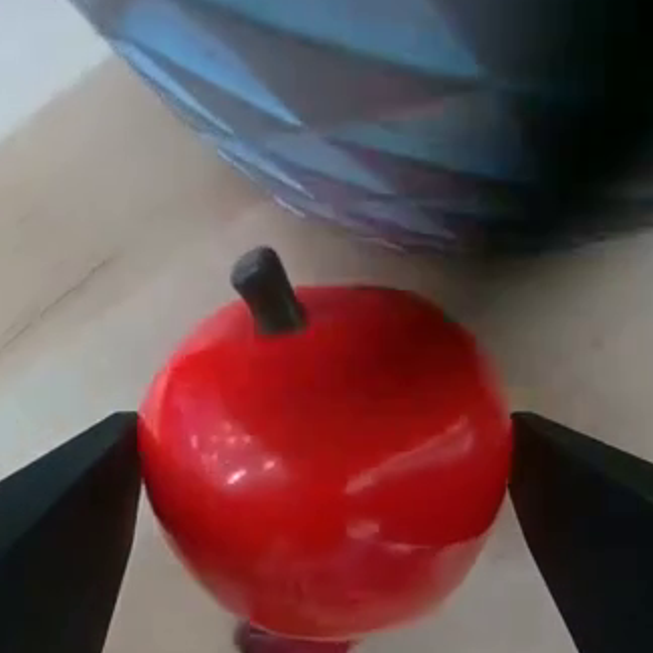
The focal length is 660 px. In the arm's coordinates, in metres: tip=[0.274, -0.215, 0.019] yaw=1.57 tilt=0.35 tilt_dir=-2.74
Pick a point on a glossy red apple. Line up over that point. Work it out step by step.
Glossy red apple: pixel (323, 462)
Spot straight below the gripper: (341, 438)
Offset right in the picture ≈ -0.002 m
Offset up in the picture ≈ 0.002 m
Picture right, in the arm's axes = (cos(yaw), sin(yaw)) = (cos(1.57), sin(1.57)) = (0.001, 1.000)
Picture up, in the arm's axes = (-sin(yaw), cos(yaw)) = (-1.000, 0.001)
Move = offset right · picture right + offset up · picture up = -0.002 · (0.001, 1.000) + 0.002 · (-1.000, 0.001) = (-0.002, -0.002) m
Target = tip + move = (0.274, -0.215) + (-0.002, -0.002) = (0.272, -0.217) m
Length of the move = √((-0.002)² + (-0.002)²) = 0.003 m
Lined up already (within 0.02 m)? 0.003 < 0.02, so yes
